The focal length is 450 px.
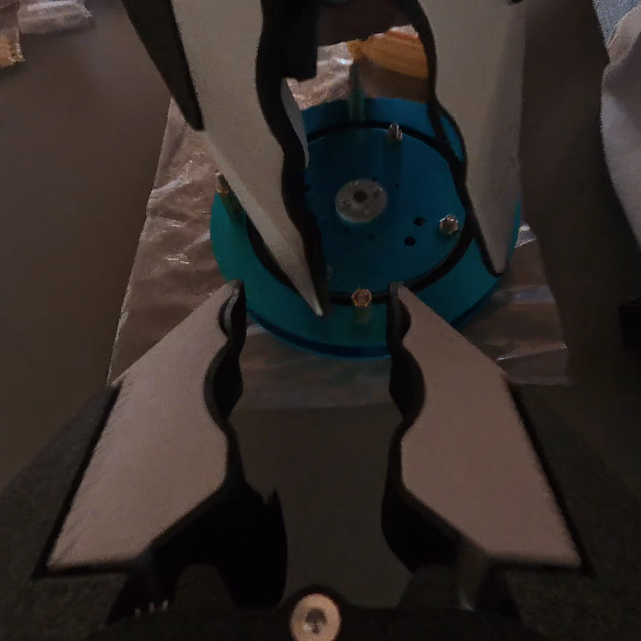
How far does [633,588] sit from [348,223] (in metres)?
0.147

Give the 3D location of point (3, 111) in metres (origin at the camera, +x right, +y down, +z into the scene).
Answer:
(-0.182, -0.119, 0.263)

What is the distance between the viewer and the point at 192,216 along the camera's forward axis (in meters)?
0.216

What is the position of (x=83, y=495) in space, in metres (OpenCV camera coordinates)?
(-0.037, 0.027, 0.069)

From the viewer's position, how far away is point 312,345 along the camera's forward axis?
16.9cm

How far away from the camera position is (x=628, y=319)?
16.6cm

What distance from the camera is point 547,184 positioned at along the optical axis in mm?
206

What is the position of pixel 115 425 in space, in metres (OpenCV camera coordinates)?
(-0.037, 0.019, 0.082)

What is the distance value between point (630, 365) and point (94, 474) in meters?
0.179

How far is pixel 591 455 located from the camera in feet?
0.251

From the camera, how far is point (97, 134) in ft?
0.813

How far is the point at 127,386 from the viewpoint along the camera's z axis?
0.092m

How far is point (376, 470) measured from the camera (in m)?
0.160

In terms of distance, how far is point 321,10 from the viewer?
0.510ft
